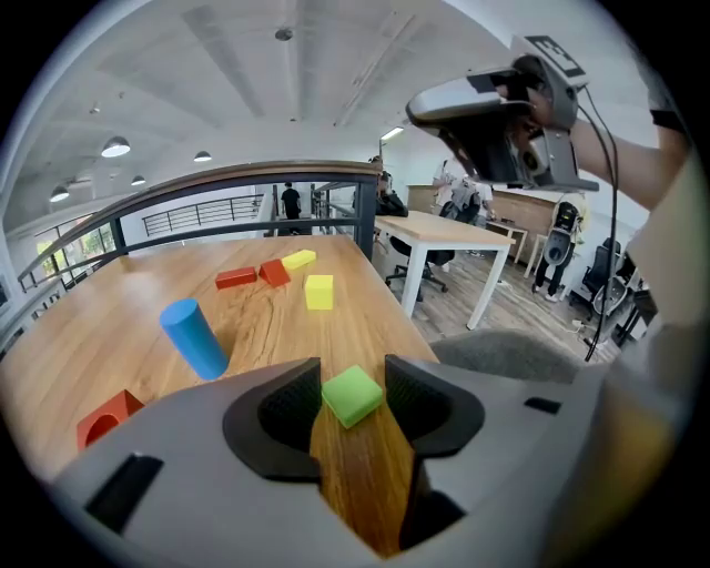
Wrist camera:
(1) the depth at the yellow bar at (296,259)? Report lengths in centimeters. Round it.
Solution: 29 cm
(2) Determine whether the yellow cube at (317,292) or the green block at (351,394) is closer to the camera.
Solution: The green block
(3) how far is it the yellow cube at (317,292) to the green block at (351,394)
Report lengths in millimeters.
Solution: 111 mm
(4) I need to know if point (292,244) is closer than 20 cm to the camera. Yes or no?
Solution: No
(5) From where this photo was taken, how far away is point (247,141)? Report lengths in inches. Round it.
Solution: 134 in
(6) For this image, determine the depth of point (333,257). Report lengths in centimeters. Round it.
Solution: 34 cm
